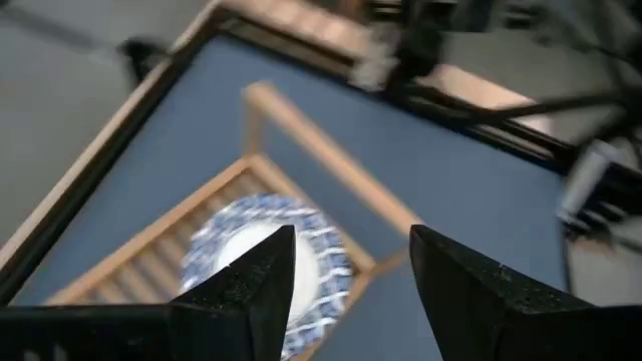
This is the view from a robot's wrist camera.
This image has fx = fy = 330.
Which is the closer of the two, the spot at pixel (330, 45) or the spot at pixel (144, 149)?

the spot at pixel (144, 149)

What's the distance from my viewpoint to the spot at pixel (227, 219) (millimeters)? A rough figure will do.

392 millimetres

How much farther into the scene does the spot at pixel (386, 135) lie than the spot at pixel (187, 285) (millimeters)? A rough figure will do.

256 millimetres

